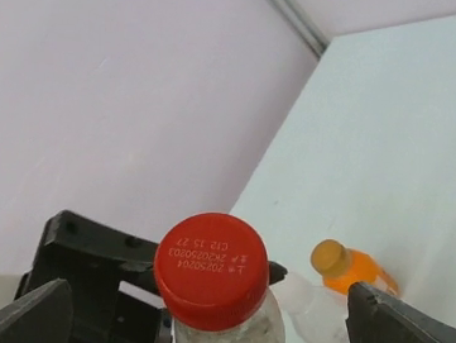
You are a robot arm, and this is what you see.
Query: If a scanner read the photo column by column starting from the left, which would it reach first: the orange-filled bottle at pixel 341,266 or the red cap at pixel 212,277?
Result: The red cap
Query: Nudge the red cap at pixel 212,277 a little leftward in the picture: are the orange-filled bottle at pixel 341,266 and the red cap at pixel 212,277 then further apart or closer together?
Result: Further apart
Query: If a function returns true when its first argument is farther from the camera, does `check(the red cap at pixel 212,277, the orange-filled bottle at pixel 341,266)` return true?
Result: No
